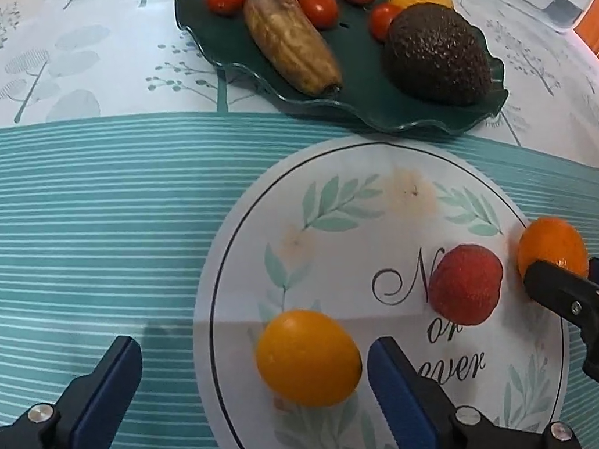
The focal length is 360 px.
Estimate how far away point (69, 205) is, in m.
0.154
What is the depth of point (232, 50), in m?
0.180
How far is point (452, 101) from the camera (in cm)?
17.4
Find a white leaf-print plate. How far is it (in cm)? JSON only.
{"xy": [537, 408], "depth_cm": 12.4}
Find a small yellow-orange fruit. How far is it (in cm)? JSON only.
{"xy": [309, 358], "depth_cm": 10.8}
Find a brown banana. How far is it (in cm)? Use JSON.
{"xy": [290, 33], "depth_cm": 16.3}
